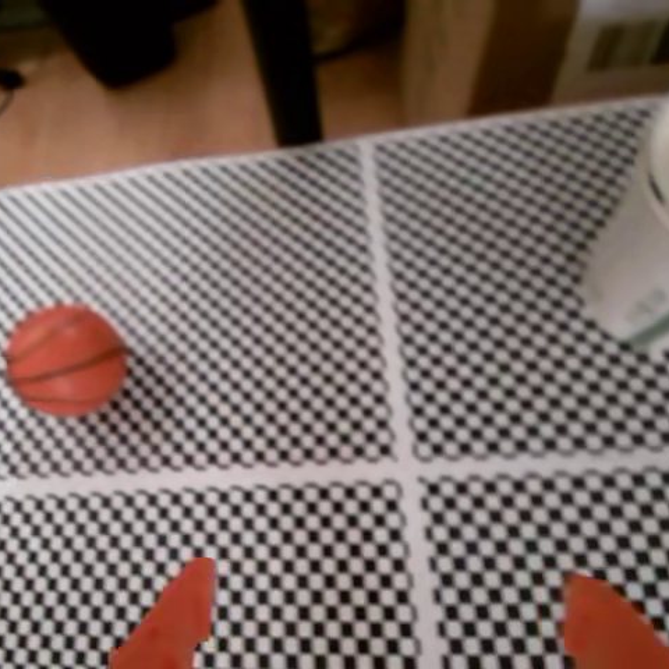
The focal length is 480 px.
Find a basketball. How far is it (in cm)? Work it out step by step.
Position in the image: (67, 360)
Endpoints: (29, 314), (100, 407)
Size in pixels = sqrt((100 - 29)**2 + (407 - 314)**2) = 117 px
Real size ~ 5.8 cm
Distance = focal length * real size / size in pixels = 480 * 5.8 / 117 = 23.8 cm
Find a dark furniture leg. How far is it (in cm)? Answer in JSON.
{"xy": [282, 71], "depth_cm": 27.9}
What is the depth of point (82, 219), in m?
0.320
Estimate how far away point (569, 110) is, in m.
0.298
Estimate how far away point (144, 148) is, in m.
0.994
